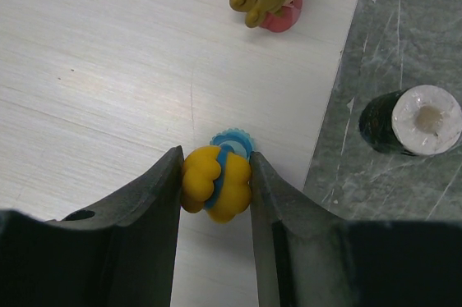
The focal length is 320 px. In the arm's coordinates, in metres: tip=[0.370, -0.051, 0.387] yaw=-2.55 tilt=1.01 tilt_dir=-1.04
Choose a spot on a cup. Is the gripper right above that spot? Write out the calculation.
Cup: pixel (427, 116)
Going straight down, the gripper lands at: (218, 156)
Error right in the picture: about 0.294 m
Error up in the picture: about 0.060 m
Picture right, in the arm's axes = (cos(yaw), sin(yaw)) = (cos(-2.55), sin(-2.55)) = (-0.830, -0.558)
Picture up, in the arm's axes = (-sin(yaw), cos(yaw)) = (0.558, -0.830)
Move = error right * picture right + error up * picture up = 0.294 * (-0.830, -0.558) + 0.060 * (0.558, -0.830) = (-0.211, -0.214) m
New position = tip + move = (0.370, -0.051) + (-0.211, -0.214) = (0.159, -0.265) m
Distance to move = sqrt((-0.211)^2 + (-0.214)^2) = 0.301 m
Lined up (within 0.02 m)? 0.301 >= 0.02, so no
